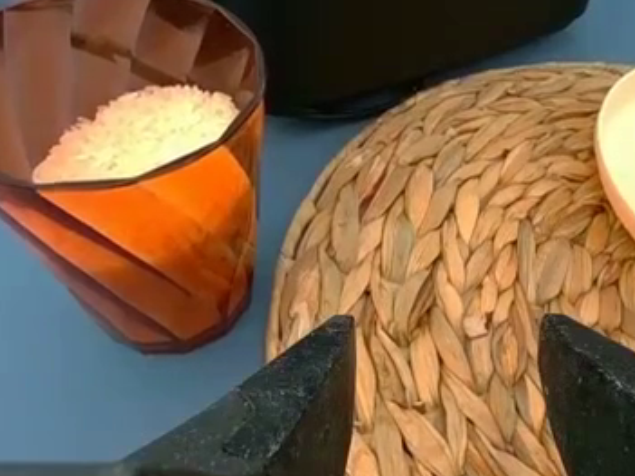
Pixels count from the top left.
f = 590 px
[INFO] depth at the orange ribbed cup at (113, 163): 8.1 inches
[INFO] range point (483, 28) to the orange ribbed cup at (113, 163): 8.7 inches
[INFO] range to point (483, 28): 12.8 inches
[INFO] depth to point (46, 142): 8.3 inches
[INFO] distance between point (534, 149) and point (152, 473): 11.6 inches
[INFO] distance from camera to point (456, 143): 11.7 inches
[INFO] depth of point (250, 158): 7.0 inches
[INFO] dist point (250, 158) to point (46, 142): 3.1 inches
